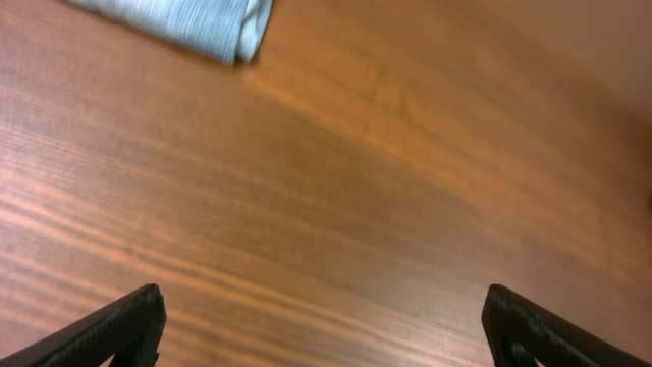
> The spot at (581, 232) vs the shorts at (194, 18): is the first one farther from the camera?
Yes
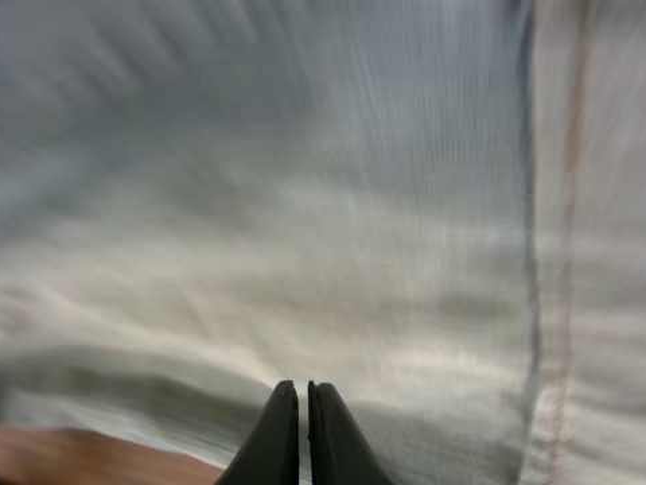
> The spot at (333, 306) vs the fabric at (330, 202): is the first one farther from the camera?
Yes
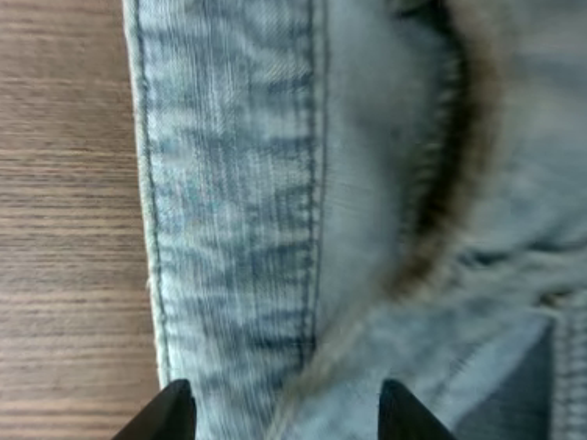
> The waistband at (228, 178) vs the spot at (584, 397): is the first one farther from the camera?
No
